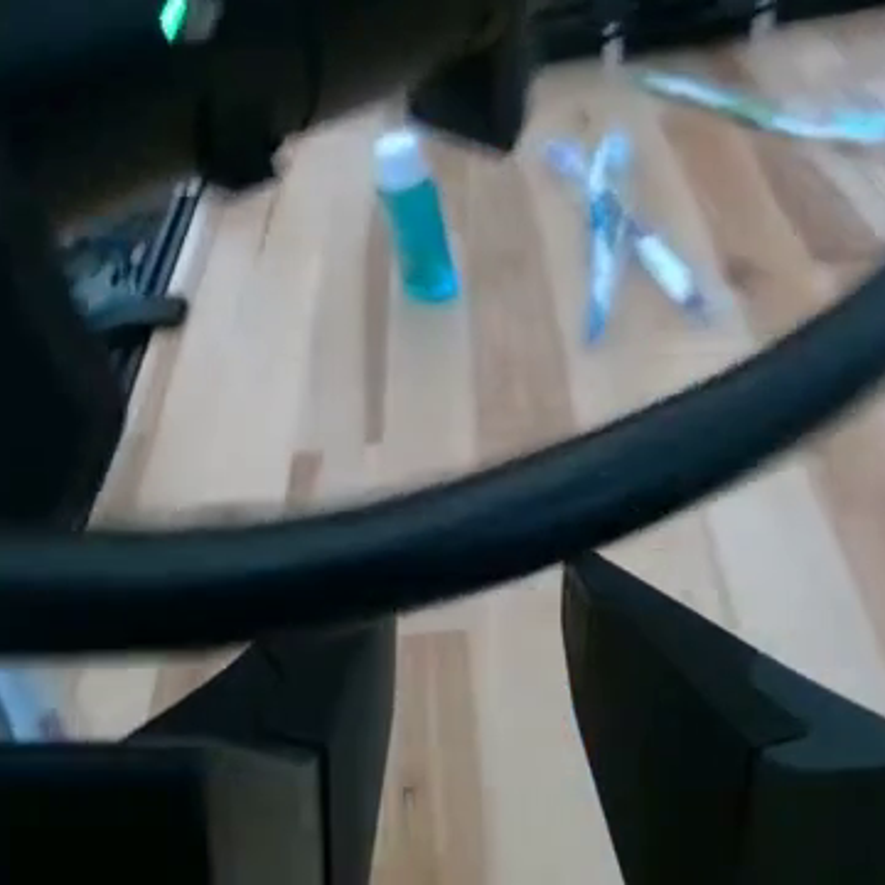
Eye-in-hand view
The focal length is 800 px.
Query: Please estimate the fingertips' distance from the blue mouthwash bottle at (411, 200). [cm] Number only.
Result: 32.1
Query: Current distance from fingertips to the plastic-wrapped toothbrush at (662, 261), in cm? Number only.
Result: 35.0
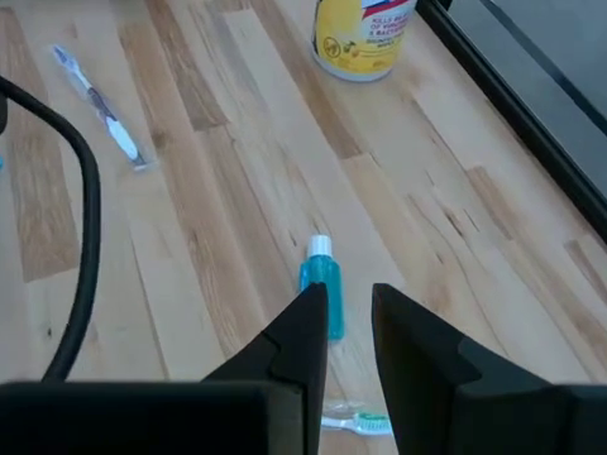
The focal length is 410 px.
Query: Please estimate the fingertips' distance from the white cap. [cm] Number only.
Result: 25.5
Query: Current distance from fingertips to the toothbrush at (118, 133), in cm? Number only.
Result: 39.1
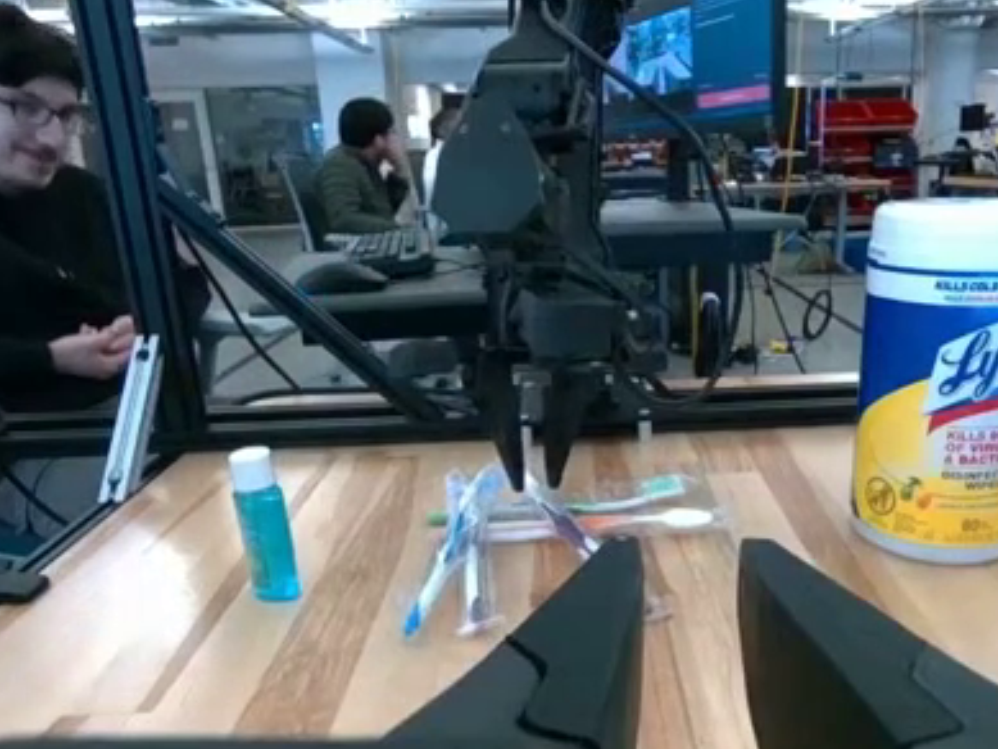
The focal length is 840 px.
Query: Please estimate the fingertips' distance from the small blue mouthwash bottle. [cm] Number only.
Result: 42.3
